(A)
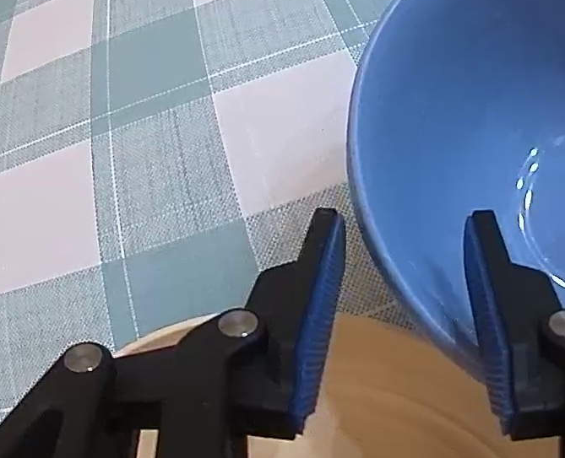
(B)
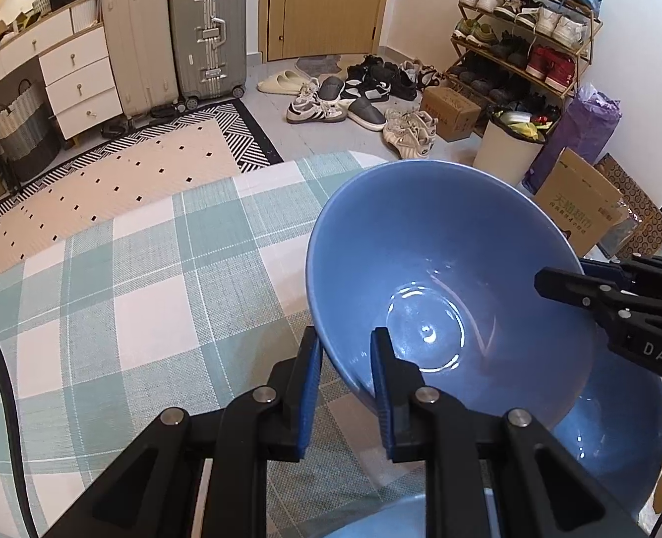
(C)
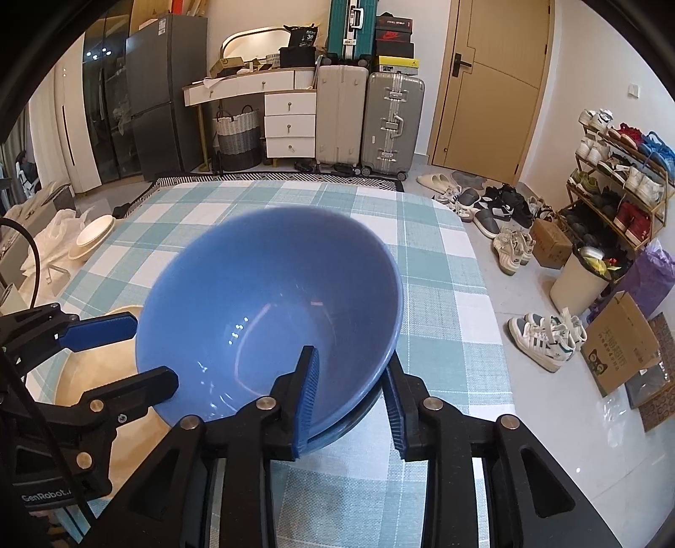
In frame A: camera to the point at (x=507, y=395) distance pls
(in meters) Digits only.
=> 0.069
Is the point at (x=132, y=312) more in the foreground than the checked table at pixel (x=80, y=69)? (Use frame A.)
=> Yes
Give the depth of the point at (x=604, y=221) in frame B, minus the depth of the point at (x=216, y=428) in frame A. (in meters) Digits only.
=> 0.674
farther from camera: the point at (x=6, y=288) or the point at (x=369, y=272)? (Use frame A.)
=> point at (x=6, y=288)
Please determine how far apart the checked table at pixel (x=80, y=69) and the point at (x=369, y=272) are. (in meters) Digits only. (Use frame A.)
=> 0.216
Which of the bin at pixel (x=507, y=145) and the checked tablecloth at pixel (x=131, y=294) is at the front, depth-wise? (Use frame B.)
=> checked tablecloth
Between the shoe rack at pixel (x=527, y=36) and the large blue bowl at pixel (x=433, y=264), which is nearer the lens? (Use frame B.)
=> large blue bowl
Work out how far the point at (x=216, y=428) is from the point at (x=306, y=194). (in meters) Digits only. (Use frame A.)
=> 0.170
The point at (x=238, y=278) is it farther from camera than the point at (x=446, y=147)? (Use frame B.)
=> No
